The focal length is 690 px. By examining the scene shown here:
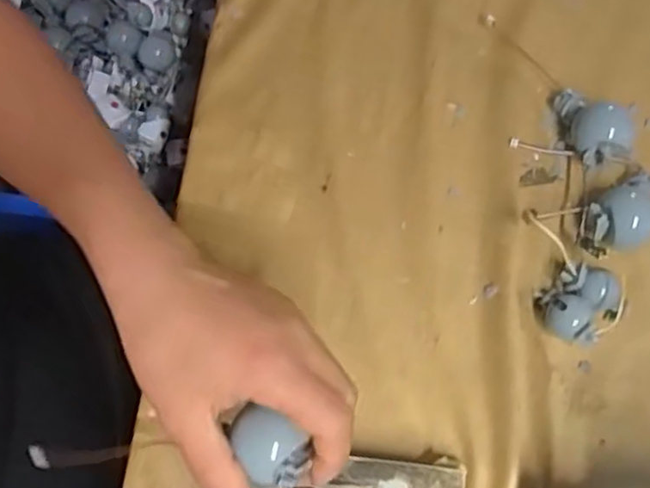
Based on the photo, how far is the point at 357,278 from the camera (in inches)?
16.45

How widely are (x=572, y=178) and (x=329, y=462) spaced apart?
23.9 centimetres

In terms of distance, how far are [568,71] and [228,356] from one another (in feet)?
1.008

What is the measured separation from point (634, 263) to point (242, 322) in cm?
25.2

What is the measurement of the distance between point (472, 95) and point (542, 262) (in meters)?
0.120

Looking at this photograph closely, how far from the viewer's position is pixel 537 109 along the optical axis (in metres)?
0.442

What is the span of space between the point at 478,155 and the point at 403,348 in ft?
0.428

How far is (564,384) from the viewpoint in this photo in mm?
388

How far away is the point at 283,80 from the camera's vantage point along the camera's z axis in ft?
1.511

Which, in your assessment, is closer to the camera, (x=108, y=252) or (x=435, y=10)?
(x=108, y=252)

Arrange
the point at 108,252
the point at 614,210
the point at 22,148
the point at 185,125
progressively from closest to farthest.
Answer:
the point at 108,252 → the point at 22,148 → the point at 614,210 → the point at 185,125

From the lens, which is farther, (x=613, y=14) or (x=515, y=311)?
(x=613, y=14)

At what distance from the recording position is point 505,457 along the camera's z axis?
1.225ft

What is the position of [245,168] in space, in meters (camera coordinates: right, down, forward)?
(-0.051, -0.050, 0.448)

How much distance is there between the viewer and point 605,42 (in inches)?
18.05

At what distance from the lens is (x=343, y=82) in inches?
17.90

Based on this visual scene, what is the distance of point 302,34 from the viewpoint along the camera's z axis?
0.472 metres

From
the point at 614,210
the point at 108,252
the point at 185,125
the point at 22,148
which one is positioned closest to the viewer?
the point at 108,252

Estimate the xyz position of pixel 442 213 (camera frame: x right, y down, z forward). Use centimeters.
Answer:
(7.3, -1.9, 42.0)

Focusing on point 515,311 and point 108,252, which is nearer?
point 108,252

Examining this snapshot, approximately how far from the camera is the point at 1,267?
0.484m

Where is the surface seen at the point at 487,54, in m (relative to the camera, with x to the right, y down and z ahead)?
(0.110, -0.128, 0.455)

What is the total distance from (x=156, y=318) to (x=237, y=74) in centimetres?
22.6
